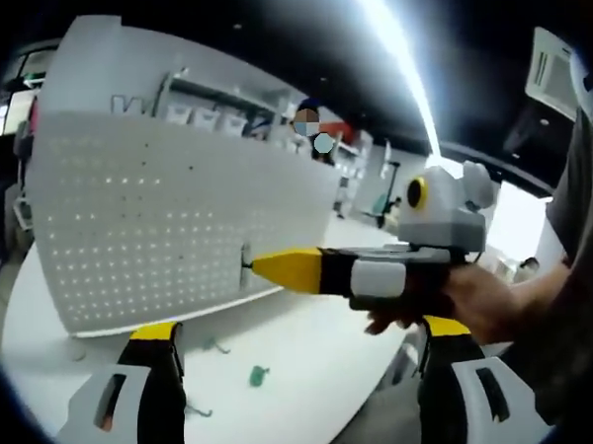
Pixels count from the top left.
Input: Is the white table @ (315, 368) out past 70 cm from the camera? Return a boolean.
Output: false
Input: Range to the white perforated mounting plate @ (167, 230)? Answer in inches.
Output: 11.5 in
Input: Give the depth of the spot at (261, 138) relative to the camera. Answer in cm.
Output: 260.6 cm
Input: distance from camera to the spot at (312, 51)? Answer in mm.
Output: 2205 mm
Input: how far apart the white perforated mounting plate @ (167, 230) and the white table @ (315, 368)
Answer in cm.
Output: 36.9 cm
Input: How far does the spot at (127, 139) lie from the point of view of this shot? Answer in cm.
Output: 19.6 cm
